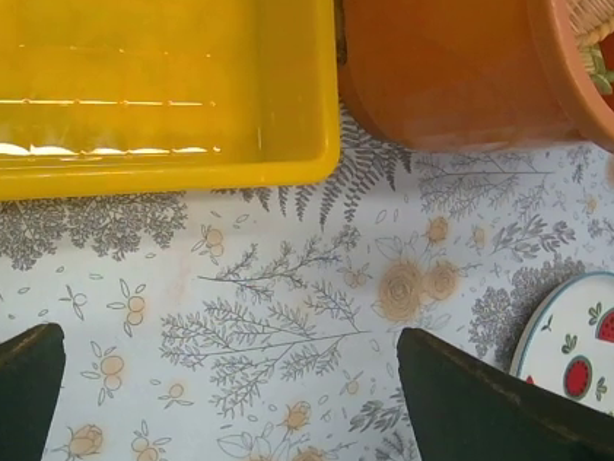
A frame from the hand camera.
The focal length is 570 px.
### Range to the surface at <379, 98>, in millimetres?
Around 350 mm.

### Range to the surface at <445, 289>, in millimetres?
Around 448 mm.

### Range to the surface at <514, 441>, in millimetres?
Around 92 mm.

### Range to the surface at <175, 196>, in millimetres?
Around 325 mm.

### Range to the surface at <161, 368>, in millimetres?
Around 321 mm.

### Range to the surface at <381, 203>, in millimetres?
Around 411 mm.

